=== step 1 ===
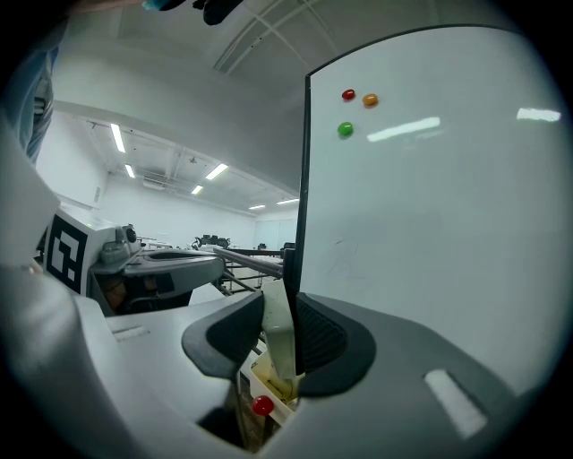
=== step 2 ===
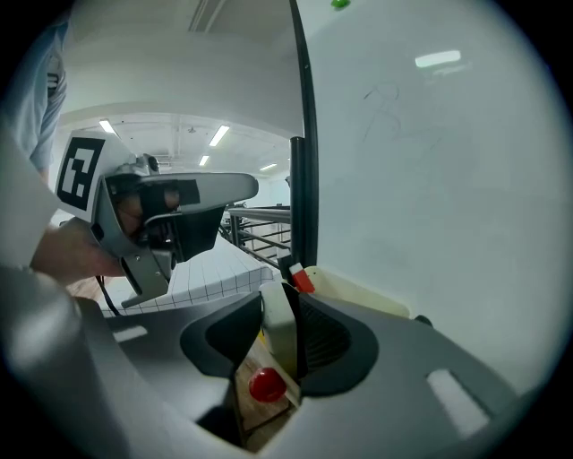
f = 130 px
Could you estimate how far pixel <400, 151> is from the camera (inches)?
3.2
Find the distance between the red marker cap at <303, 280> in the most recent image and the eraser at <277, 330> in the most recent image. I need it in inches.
2.3
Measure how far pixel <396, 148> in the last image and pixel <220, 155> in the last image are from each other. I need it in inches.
201.5
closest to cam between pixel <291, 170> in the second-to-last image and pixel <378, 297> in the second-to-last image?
pixel <378, 297> in the second-to-last image
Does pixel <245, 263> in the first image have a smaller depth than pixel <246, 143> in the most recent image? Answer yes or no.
Yes
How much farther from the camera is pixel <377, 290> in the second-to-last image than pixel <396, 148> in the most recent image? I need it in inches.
2.6
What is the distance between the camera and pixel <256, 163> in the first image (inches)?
73.8
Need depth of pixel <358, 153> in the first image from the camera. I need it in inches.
7.4
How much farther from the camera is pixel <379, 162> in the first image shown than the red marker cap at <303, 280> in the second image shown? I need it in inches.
1.3
